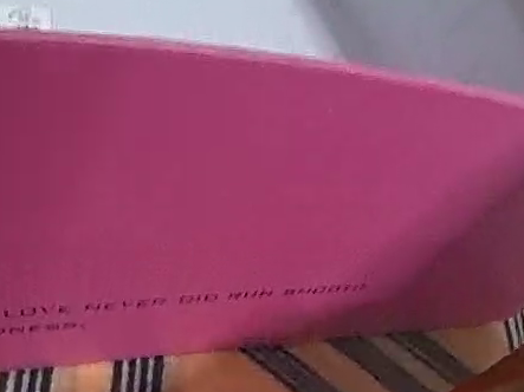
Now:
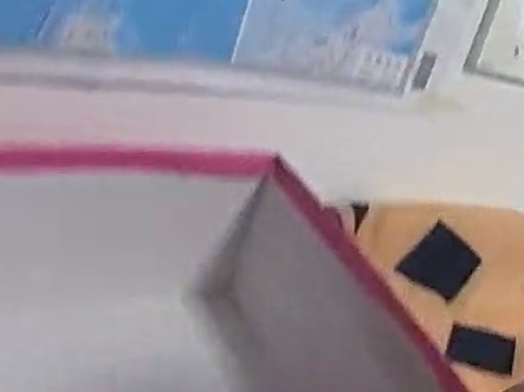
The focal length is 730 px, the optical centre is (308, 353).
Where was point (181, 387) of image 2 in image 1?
[251, 30]
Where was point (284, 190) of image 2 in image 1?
out of view
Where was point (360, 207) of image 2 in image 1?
out of view
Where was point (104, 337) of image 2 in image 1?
out of view
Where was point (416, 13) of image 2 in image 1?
out of view
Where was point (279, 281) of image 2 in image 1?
out of view
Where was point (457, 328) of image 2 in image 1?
out of view
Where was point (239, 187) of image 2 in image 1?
out of view
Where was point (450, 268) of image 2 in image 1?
out of view
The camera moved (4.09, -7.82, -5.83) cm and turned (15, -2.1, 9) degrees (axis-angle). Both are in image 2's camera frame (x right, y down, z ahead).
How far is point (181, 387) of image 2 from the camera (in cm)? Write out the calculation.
Match in image 1: (251, 30)
Lens distortion: too large to triangulate
Depth by eye: about 39.3 cm
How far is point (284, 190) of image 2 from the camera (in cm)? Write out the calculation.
Match in image 1: out of view, so can't triangulate
Depth by eye: about 39.6 cm
